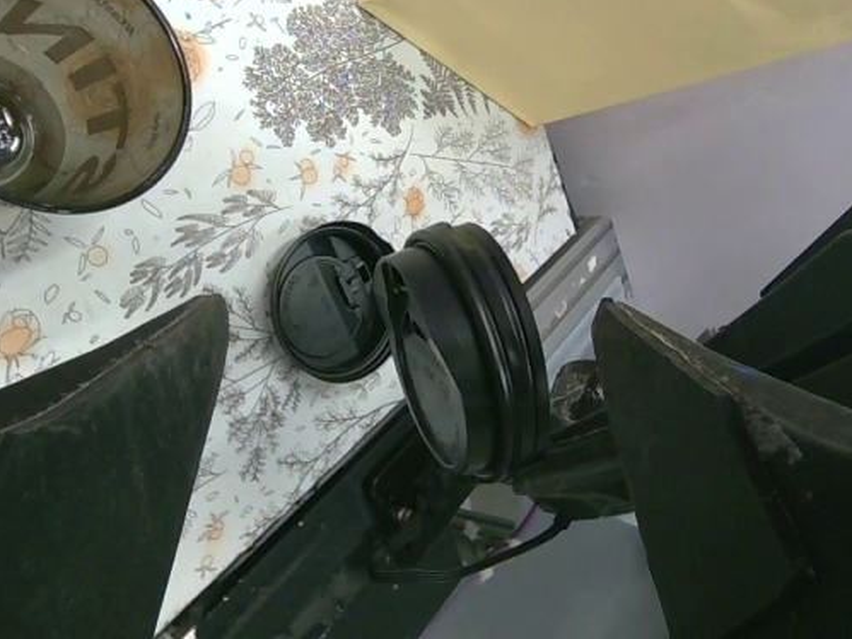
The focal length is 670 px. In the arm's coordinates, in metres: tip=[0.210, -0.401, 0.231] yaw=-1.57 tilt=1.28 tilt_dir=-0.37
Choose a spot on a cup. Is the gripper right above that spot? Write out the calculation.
Cup: at (38, 70)
Spot straight below the gripper: (35, 348)
Error right in the image: about -0.021 m
Error up in the image: about 0.112 m
Image right, in the arm's axes = (cos(yaw), sin(yaw)) = (cos(-1.57), sin(-1.57)) = (0.001, -1.000)
Image up, in the arm's axes = (-sin(yaw), cos(yaw)) = (1.000, 0.001)
Move = error right * image right + error up * image up = -0.021 * (0.001, -1.000) + 0.112 * (1.000, 0.001) = (0.112, 0.021) m
New position = tip + move = (0.210, -0.401) + (0.112, 0.021) = (0.322, -0.380) m
Length of the move = sqrt(0.112^2 + 0.021^2) = 0.114 m
Lined up (within 0.02 m)? 0.114 >= 0.02, so no
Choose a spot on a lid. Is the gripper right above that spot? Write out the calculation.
Lid: at (330, 323)
Spot straight below the gripper: (35, 348)
Error right in the image: about 0.156 m
Error up in the image: about 0.022 m
Image right, in the arm's axes = (cos(yaw), sin(yaw)) = (cos(-1.57), sin(-1.57)) = (0.001, -1.000)
Image up, in the arm's axes = (-sin(yaw), cos(yaw)) = (1.000, 0.001)
Move = error right * image right + error up * image up = 0.156 * (0.001, -1.000) + 0.022 * (1.000, 0.001) = (0.022, -0.156) m
New position = tip + move = (0.210, -0.401) + (0.022, -0.156) = (0.232, -0.557) m
Length of the move = sqrt(0.022^2 + (-0.156)^2) = 0.158 m
Lined up (within 0.02 m)? 0.158 >= 0.02, so no
